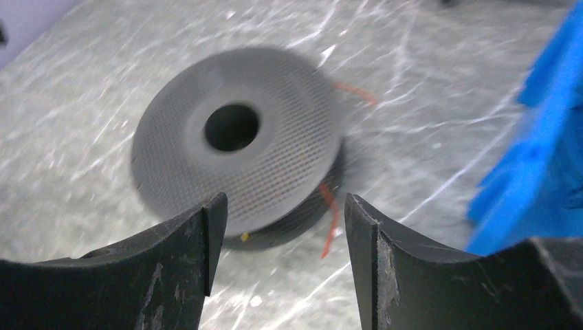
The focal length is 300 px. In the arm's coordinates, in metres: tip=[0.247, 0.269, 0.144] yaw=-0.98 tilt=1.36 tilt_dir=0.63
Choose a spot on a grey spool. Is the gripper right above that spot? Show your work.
Grey spool: pixel (237, 137)
Where the gripper would land: (319, 255)
Error right in the image ≈ -0.073 m
Error up in the image ≈ 0.109 m
Image right, in the arm's axes = (cos(yaw), sin(yaw)) = (cos(-0.98), sin(-0.98)) = (0.557, -0.830)
Image up, in the arm's axes = (-sin(yaw), cos(yaw)) = (0.830, 0.557)
Move = error right · image right + error up · image up = -0.073 · (0.557, -0.830) + 0.109 · (0.830, 0.557) = (0.050, 0.121) m
Target = tip + move = (0.247, 0.269) + (0.050, 0.121) = (0.297, 0.390) m
Distance to move = √(0.050² + 0.121²) = 0.131 m
Lined up (within 0.02 m)? 0.131 ≥ 0.02, so no
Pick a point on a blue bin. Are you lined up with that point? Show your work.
Blue bin: pixel (541, 155)
Where the gripper would land: (319, 255)
Error right in the image ≈ 0.138 m
Error up in the image ≈ 0.028 m
Image right, in the arm's axes = (cos(yaw), sin(yaw)) = (cos(-0.98), sin(-0.98)) = (0.557, -0.830)
Image up, in the arm's axes = (-sin(yaw), cos(yaw)) = (0.830, 0.557)
Move = error right · image right + error up · image up = 0.138 · (0.557, -0.830) + 0.028 · (0.830, 0.557) = (0.100, -0.099) m
Target = tip + move = (0.247, 0.269) + (0.100, -0.099) = (0.347, 0.170) m
Distance to move = √(0.100² + (-0.099)²) = 0.141 m
Lined up (within 0.02 m)? 0.141 ≥ 0.02, so no
